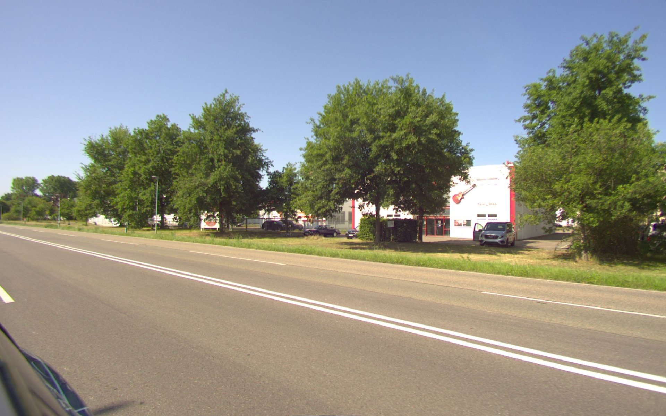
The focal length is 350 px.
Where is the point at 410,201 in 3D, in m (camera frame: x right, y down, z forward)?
(5.99, -0.35, 25.00)

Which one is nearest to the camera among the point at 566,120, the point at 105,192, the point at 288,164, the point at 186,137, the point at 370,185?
the point at 566,120

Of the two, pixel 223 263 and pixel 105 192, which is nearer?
pixel 223 263

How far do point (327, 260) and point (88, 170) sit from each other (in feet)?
182

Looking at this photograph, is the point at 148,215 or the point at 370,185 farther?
the point at 148,215

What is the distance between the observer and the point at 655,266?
1525cm

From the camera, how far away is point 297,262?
11684 millimetres

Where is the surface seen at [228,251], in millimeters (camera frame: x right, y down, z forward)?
(-4593, 2027, 16022)

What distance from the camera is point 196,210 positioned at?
3498 centimetres

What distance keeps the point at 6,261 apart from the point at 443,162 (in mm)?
19140

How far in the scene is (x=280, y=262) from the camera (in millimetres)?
11797

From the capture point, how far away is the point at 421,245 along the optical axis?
2630cm

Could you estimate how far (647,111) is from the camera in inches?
806

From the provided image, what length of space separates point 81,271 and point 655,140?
22596 mm

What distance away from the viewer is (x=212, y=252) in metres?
15.4

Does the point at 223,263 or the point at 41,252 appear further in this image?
the point at 41,252

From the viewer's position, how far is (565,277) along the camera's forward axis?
876 centimetres

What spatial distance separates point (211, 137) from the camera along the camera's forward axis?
34209 mm

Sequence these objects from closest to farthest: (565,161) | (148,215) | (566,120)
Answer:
(565,161) → (566,120) → (148,215)

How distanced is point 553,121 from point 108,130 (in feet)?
185

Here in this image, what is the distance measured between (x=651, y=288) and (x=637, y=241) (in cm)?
1331

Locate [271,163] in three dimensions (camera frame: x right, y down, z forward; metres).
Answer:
(-6.23, -4.67, 38.51)

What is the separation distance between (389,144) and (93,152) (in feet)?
167
